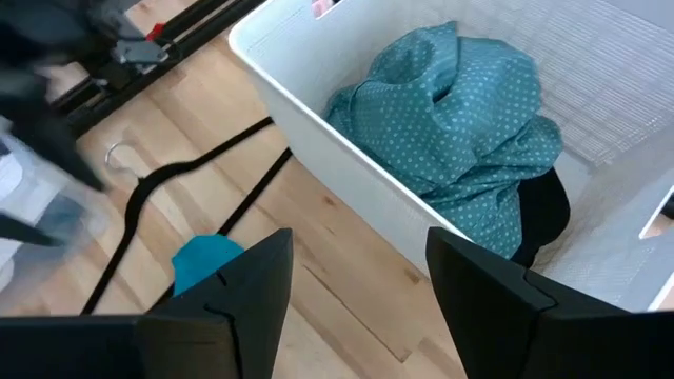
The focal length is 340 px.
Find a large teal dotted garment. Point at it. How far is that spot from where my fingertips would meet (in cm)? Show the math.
Where the fingertips would meet: at (368, 244), depth ≈ 10.9 cm
Large teal dotted garment: at (453, 116), depth ≈ 27.2 cm
Ahead = object depth − fingertip depth = 27.2 − 10.9 = 16.3 cm
Right of the fingertips ≈ 8.3 cm
Down from the fingertips ≈ -7.4 cm
Total distance = √(ahead² + right² + down²) = √(16.3² + 8.3² + (-7.4)²) = 19.7 cm
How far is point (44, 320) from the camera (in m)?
0.033
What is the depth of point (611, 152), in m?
0.415
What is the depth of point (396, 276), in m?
0.417
